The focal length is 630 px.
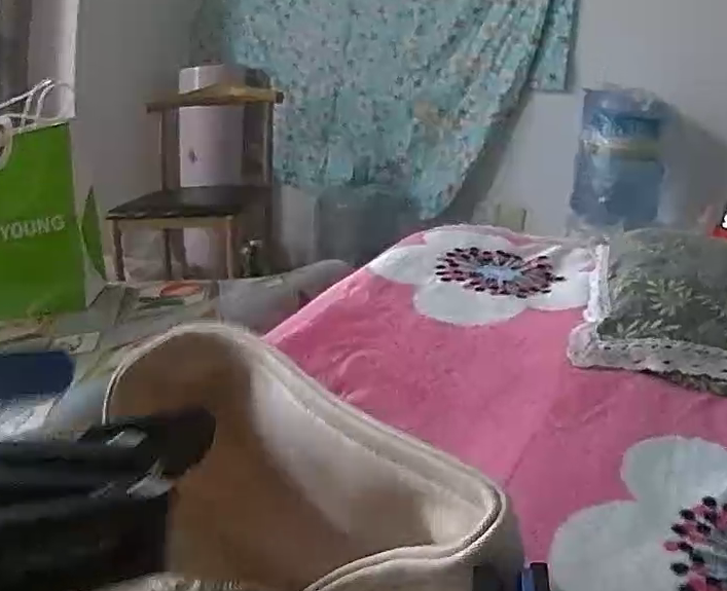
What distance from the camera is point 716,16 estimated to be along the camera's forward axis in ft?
4.42

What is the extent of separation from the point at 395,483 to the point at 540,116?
162.9 cm

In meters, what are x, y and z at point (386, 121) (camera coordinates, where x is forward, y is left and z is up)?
(1.811, -0.048, 0.503)

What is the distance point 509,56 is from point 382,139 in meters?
0.43

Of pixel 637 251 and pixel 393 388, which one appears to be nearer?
pixel 393 388

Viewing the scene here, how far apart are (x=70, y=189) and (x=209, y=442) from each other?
553 mm

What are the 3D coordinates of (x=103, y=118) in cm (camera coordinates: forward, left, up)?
(178.0, 79.8, 55.8)

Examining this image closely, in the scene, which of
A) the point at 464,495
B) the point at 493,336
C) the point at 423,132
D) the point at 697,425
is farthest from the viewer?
the point at 423,132

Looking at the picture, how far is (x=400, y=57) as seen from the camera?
1.75m

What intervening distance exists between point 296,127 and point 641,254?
5.186 ft

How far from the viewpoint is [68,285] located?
0.65m

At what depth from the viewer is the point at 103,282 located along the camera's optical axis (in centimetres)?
70.8

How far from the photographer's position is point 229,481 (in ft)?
0.58

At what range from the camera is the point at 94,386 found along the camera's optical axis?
0.41 metres

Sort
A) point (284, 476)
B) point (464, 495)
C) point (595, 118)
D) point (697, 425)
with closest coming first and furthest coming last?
point (464, 495), point (284, 476), point (697, 425), point (595, 118)

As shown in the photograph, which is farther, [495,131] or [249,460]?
[495,131]

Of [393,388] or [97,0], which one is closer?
[393,388]

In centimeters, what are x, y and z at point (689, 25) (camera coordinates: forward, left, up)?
(138.5, -76.5, 73.7)

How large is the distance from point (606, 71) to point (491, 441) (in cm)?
146.0

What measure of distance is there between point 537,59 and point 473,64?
17.2 cm

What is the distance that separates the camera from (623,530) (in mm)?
261

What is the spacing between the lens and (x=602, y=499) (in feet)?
0.93

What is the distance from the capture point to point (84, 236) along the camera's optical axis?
650 mm
